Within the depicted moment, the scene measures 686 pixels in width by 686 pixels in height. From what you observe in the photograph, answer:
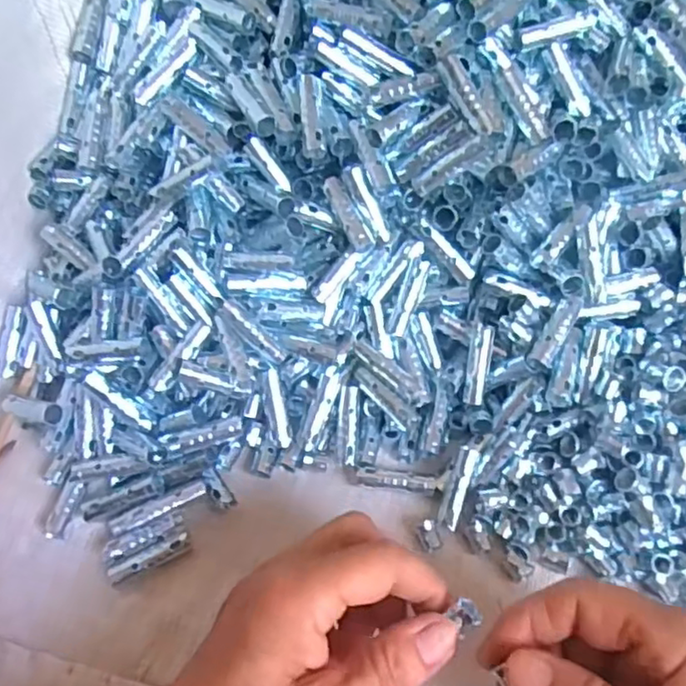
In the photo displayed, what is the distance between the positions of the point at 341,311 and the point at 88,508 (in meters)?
0.155

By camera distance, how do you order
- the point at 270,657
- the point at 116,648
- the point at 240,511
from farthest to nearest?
the point at 240,511 → the point at 116,648 → the point at 270,657

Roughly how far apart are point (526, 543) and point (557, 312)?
0.108 m

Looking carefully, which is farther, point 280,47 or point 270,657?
point 280,47

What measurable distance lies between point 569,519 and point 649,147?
192 mm

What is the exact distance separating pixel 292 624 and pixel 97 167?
241 mm

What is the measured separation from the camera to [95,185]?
33.5cm

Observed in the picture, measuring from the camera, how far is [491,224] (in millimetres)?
309

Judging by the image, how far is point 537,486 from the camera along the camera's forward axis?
298mm

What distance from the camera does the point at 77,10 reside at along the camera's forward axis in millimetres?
337

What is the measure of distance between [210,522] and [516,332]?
0.567 ft

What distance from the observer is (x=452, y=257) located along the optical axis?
313 mm

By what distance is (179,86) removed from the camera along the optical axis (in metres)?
0.317

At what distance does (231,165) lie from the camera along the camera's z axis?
0.318m

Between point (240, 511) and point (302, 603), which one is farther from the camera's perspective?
point (240, 511)

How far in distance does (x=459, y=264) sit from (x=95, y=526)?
21.6 cm

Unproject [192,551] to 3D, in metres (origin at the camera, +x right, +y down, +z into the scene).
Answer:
(-0.071, 0.099, 0.303)

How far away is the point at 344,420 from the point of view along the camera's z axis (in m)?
0.315

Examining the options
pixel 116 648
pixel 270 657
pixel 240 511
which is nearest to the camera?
pixel 270 657

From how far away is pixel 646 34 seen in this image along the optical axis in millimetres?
325

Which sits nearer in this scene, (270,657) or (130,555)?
(270,657)

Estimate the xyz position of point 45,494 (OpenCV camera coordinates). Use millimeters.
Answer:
(-147, 75, 316)

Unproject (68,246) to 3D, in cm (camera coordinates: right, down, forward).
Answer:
(-14.2, -5.0, 33.0)
